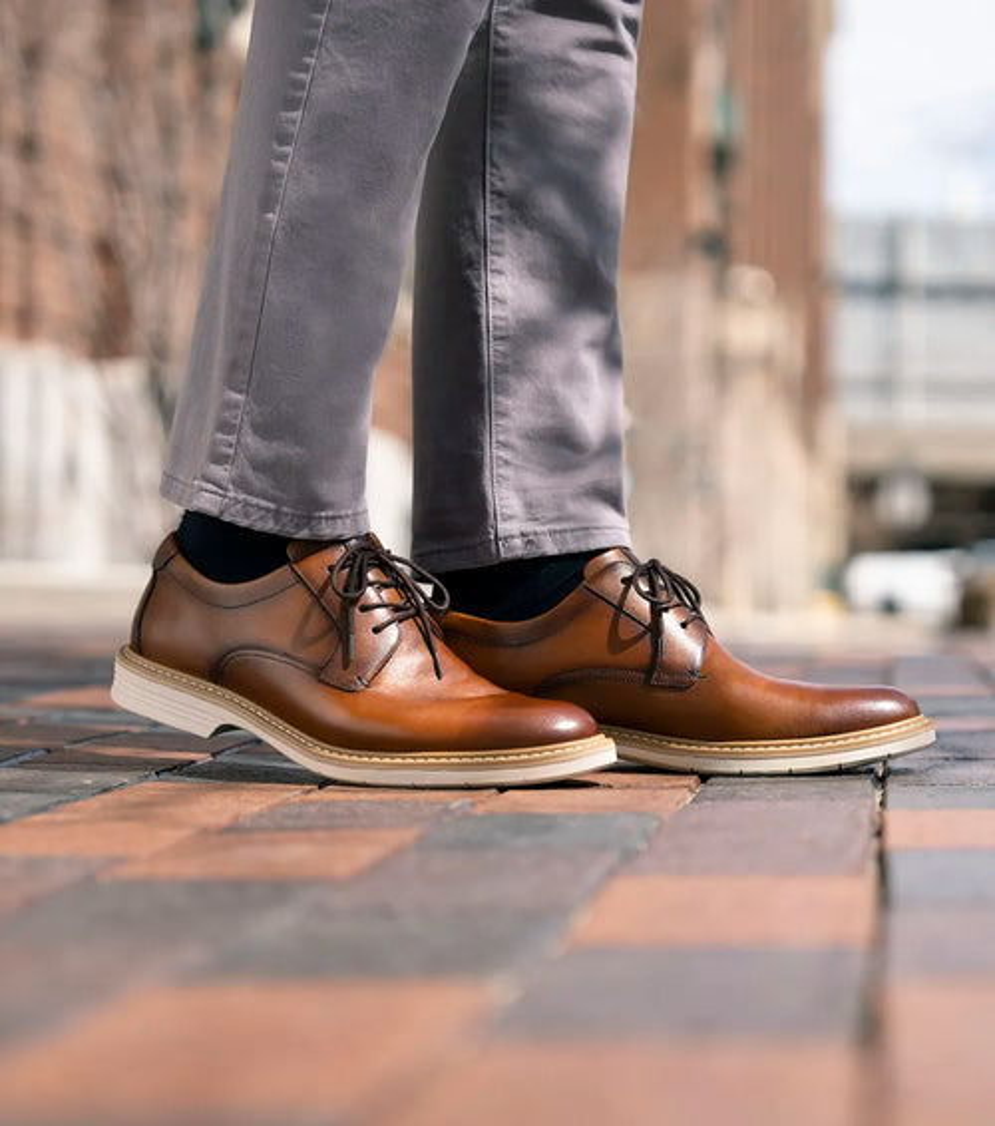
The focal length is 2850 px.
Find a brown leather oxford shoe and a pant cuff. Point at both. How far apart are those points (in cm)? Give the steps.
Brown leather oxford shoe: at (343, 673), depth ≈ 173.7 cm
Pant cuff: at (522, 548), depth ≈ 181.1 cm
Offset across the image ≈ 13.4 cm
Depth offset = 181.1 - 173.7 = 7.4 cm
Straight-line distance = sqrt(offset across the image^2 + depth offset^2) = sqrt(13.4^2 + 7.4^2) = 15.3 cm
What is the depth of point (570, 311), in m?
1.84
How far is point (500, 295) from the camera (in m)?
1.82
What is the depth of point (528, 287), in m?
1.83
